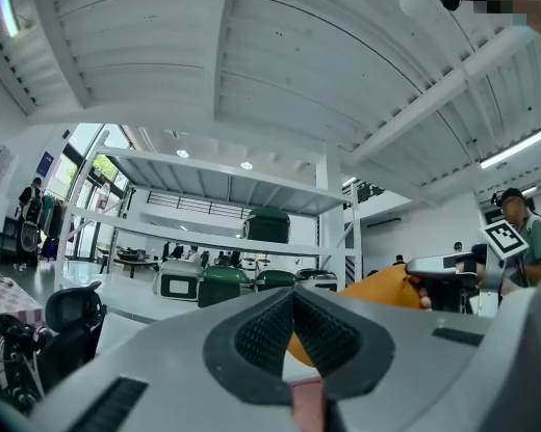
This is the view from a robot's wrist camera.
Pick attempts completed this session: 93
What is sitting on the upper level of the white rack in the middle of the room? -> A dark green, box-like container is on the upper level of the rack.
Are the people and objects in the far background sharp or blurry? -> Somewhat blurry
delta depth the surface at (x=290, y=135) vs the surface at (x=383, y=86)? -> 0.78 metres
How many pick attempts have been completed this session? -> 93 pick attempts have been completed this session.
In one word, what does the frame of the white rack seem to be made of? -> Metal
